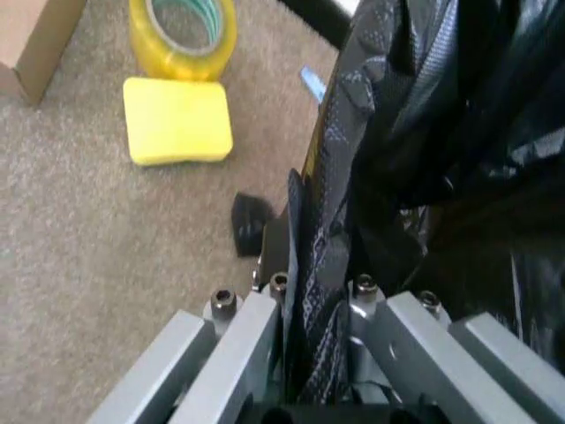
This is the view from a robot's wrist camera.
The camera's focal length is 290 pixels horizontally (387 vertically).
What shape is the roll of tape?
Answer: The roll of tape is a ring with a hole in the middle.
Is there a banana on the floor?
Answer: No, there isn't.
Which is closer to the camera if you compare the point at x=146, y=234 and the point at x=304, y=92? Reply in plain English.
Answer: Of the point at x=146, y=234 and the point at x=304, y=92, the one in front from the camera's view is the point at x=146, y=234.
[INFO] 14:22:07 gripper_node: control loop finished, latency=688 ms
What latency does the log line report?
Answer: The log line reports a latency of 688 ms.
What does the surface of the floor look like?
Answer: The floor has a speckled, carpet-like texture.
From the camera, how far is the tape roll at x=183, y=30 (centimetres)? Reply in plain English.
Answer: As far as I can tell, the tape roll at x=183, y=30 is 34.9 cm from the camera.
